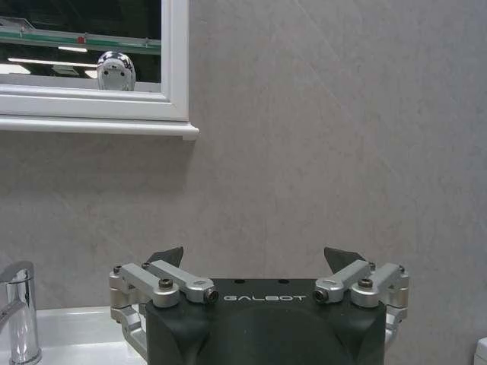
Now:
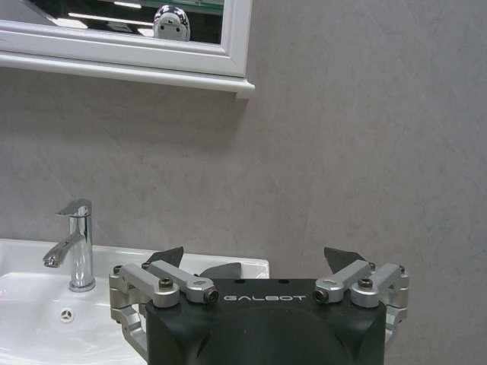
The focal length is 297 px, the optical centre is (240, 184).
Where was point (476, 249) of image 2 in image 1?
[425, 261]
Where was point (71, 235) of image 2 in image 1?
[9, 304]
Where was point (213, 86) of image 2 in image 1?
[157, 132]
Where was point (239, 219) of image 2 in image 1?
[198, 261]
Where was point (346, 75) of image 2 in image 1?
[286, 111]
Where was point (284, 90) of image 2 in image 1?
[229, 129]
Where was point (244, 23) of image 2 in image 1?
[183, 71]
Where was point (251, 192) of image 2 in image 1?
[207, 232]
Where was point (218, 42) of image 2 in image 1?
[160, 89]
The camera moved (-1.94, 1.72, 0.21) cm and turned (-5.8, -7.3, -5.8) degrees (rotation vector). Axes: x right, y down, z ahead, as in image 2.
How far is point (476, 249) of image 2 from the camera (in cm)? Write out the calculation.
Same point in image 1: (425, 261)
Lens distortion: small
Corrected for the turn = (425, 261) rotated by (5.8, 7.3, 5.8) degrees = (468, 256)
Shift in x = 468 - 476 = -8 px, too small to triangulate
Depth by eye ~ 70.8 cm
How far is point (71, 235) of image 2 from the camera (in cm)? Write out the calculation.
Same point in image 1: (9, 304)
Lens distortion: small
Corrected for the turn = (9, 304) rotated by (5.8, 7.3, 5.8) degrees = (62, 243)
Shift in x = 62 - 71 = -9 px, too small to triangulate
Depth by eye ~ 57.0 cm
